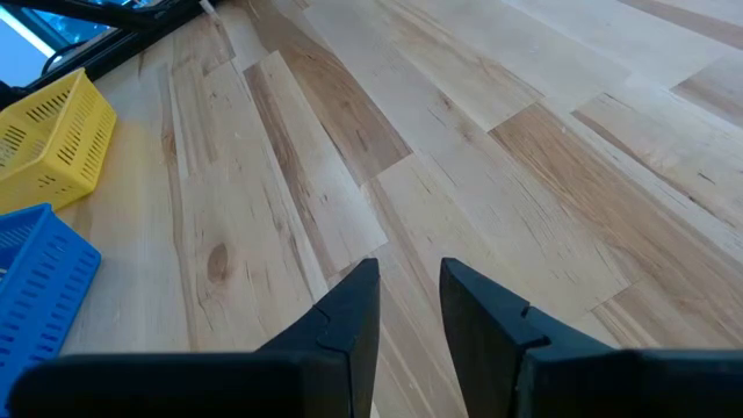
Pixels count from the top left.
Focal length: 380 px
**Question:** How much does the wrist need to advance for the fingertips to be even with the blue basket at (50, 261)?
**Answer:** ~13.8 centimeters.

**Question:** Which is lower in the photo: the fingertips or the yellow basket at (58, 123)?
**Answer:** The fingertips.

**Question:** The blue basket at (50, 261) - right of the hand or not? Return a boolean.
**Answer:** False

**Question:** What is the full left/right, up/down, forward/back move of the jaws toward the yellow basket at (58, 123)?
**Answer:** 31.1 centimeters left, 0.8 centimeters up and 26.1 centimeters forward.

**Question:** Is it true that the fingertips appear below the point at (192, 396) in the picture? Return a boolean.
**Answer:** False.

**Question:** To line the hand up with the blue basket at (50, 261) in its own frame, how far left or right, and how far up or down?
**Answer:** 24.2 centimeters left and 7.2 centimeters down.

